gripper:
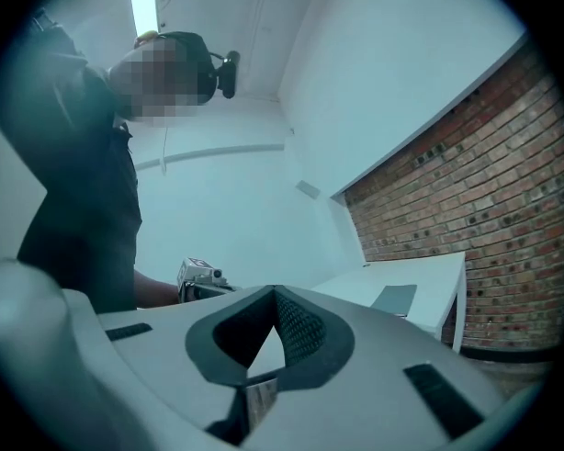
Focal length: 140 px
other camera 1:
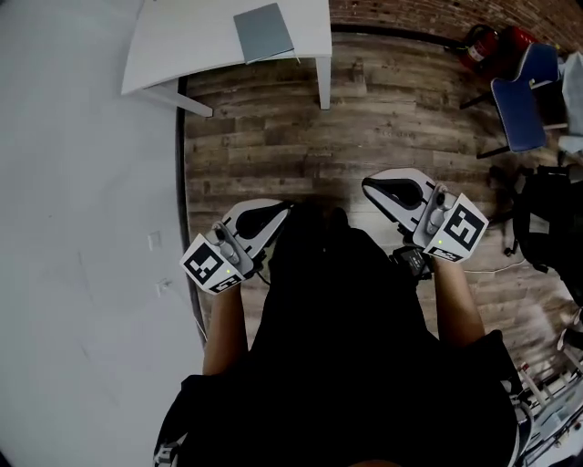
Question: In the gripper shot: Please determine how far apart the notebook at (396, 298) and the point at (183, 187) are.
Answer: 1.660 metres

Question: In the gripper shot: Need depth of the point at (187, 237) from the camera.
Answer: 1.009 metres

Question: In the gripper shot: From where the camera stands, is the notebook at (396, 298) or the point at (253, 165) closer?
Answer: the notebook at (396, 298)

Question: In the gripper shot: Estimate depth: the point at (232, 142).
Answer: 1.285 metres

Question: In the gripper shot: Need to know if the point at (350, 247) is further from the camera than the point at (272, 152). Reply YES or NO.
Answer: NO

